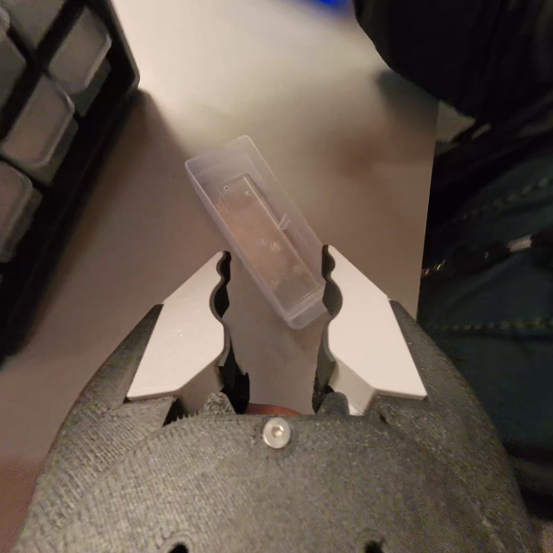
Going straight from point (476, 388) to the beige table near (240, 74) covers 408mm.
The distance between the lens and the beige table near (240, 74) is 238mm.
Of point (476, 388) and point (75, 231), the one nearer the lens is point (75, 231).
The Euclidean distance from point (293, 260) to point (513, 443) measures 267mm.
Point (305, 2) is at a depth of 270mm.
